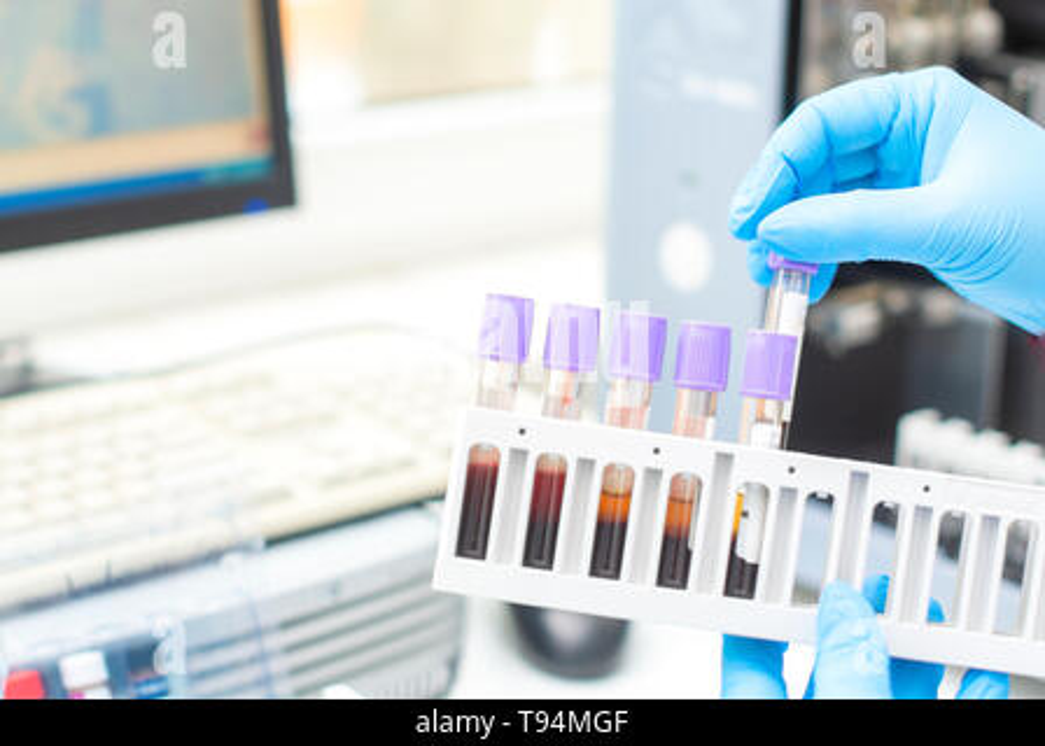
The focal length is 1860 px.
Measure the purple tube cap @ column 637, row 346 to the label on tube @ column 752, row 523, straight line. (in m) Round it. 0.06 meters.
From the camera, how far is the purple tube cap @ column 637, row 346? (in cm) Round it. 55 centimeters.
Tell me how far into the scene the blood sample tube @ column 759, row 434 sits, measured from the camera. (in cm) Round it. 54 centimeters.
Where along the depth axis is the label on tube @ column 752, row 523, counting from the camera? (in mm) 544 millimeters.
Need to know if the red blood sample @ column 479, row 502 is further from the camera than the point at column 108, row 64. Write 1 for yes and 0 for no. 0
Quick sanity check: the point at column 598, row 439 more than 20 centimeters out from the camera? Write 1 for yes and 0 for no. 1
